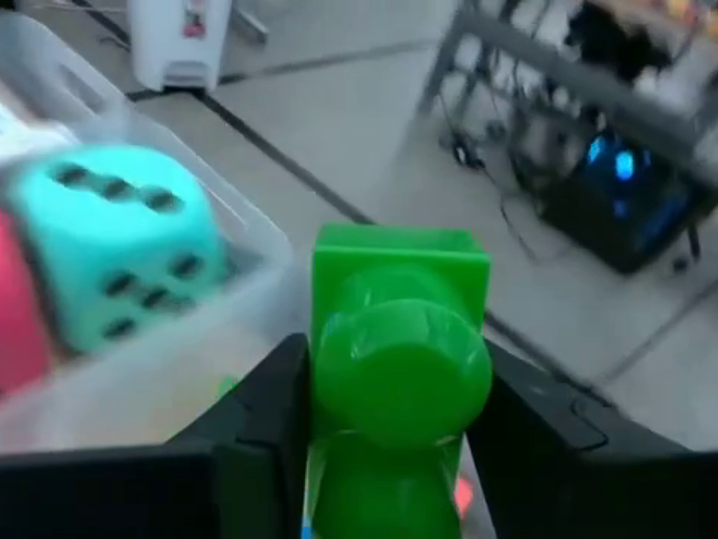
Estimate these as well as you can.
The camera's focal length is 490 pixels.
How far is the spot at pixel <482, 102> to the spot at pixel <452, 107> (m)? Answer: Just about 0.3 m.
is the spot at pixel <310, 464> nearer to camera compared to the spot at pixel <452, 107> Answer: Yes
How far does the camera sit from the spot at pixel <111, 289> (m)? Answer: It's roughly 0.2 m from the lens.
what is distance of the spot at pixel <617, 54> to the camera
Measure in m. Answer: It's about 2.2 m away.
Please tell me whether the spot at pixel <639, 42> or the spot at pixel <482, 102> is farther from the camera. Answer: The spot at pixel <482, 102> is more distant.
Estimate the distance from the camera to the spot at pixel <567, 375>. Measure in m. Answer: I'd say 1.5 m.
